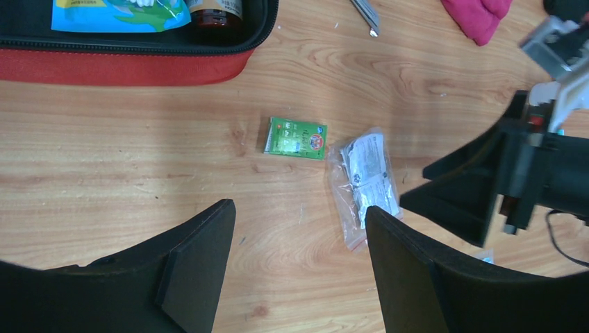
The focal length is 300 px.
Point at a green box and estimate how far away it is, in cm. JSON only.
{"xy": [295, 137], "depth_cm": 28.0}
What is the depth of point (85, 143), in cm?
23.3
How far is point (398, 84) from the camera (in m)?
0.347
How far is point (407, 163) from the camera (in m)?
0.357
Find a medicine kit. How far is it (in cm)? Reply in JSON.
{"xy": [125, 66], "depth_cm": 19.6}
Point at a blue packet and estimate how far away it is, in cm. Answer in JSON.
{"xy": [118, 17], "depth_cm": 21.2}
